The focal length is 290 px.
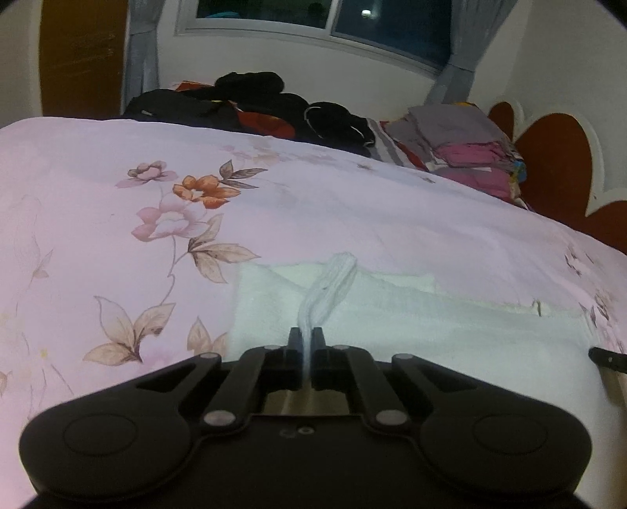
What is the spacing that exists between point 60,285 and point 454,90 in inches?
78.76

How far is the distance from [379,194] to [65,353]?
317 mm

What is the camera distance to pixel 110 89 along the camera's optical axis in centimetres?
128.6

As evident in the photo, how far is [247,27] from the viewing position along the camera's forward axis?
1.24m

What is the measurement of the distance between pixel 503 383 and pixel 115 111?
2145 millimetres

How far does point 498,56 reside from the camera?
122.5 centimetres

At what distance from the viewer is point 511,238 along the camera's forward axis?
12.84 inches

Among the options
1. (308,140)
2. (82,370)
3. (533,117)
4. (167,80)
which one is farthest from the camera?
(167,80)

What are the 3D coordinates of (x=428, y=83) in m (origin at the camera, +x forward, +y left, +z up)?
(1.460, -0.763, 1.150)

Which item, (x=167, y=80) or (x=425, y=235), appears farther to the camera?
(x=167, y=80)

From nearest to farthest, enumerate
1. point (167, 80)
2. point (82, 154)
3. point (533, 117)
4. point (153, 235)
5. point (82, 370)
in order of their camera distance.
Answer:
1. point (82, 370)
2. point (153, 235)
3. point (82, 154)
4. point (533, 117)
5. point (167, 80)

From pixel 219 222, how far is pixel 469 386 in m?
0.20

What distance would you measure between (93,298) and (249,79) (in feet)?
4.18

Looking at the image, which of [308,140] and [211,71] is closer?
[308,140]

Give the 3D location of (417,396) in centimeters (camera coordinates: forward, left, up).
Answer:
(7.3, -3.1, -3.7)

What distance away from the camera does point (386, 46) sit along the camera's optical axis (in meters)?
1.35

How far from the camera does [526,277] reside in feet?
0.90

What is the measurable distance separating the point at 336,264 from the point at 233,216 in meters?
0.09

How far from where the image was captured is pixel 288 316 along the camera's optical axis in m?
0.17

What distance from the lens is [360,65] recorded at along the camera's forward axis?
141.7cm

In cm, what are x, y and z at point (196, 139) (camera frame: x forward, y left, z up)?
(31.0, 13.4, 15.2)

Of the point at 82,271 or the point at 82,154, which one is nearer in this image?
the point at 82,271

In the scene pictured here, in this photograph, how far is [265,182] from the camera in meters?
0.27
